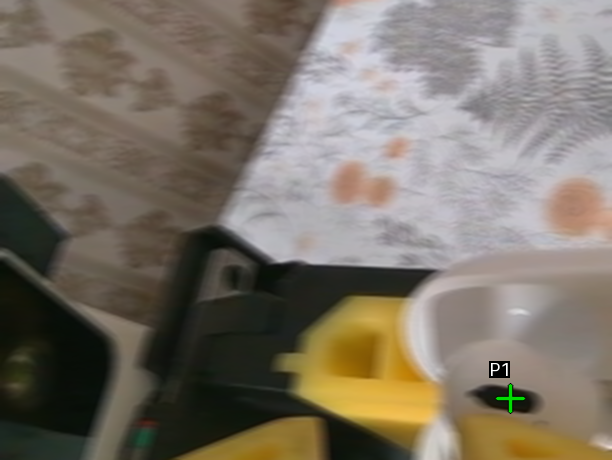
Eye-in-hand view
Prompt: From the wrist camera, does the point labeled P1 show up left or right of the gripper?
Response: Right

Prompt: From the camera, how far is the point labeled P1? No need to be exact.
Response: 4 inches

